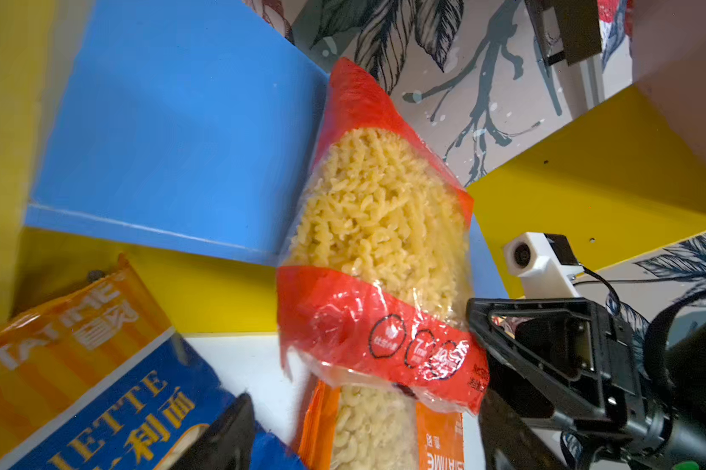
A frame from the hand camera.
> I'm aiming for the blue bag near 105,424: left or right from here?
left
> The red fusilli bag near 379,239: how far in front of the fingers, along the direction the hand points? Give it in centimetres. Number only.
7.1
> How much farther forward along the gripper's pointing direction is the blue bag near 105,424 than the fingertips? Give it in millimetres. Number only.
27
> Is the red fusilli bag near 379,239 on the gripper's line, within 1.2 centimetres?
nope
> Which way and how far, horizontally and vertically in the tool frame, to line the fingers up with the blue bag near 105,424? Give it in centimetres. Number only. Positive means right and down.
[-12.5, 4.9]
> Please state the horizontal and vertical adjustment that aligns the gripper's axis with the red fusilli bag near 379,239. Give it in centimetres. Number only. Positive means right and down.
[0.9, -2.2]
